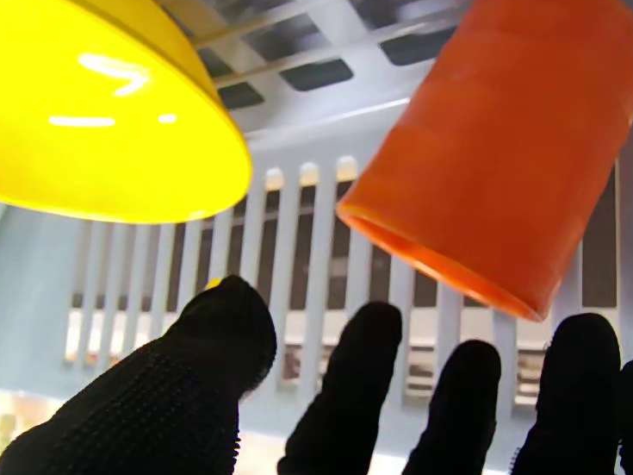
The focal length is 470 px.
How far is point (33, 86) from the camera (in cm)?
18.2
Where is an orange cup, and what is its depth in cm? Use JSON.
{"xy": [502, 152], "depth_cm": 11.6}
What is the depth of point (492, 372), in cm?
13.4
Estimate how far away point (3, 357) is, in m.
0.28
